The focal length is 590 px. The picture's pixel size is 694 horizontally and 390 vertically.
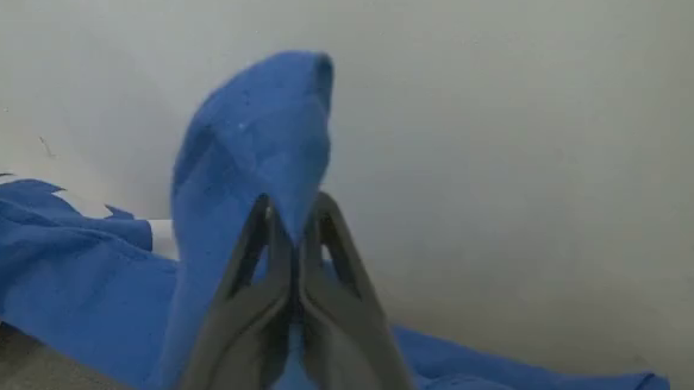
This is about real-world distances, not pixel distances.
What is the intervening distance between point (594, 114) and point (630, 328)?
0.135 m

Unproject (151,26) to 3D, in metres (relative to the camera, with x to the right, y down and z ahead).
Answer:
(-0.099, -0.085, 0.287)

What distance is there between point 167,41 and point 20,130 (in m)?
0.153

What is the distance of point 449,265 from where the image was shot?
1.098 ft

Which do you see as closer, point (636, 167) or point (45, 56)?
point (636, 167)

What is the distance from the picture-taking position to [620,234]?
29.0 centimetres

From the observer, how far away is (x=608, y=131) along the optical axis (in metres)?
0.258

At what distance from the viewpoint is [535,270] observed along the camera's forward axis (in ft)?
1.047

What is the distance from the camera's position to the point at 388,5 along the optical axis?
24.8 cm

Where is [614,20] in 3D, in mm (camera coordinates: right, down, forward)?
(101, -66, 229)

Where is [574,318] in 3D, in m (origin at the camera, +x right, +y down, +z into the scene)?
(0.124, 0.067, 0.333)

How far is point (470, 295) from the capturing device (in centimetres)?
34.5

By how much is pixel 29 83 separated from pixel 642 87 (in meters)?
0.326

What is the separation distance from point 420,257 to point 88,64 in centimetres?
21.6

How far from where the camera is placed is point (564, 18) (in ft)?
0.764

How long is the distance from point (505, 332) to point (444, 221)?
0.088 m

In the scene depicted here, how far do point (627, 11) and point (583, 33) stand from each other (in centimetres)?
1.7

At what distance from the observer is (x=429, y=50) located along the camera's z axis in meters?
0.256

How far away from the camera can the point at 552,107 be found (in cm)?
25.8
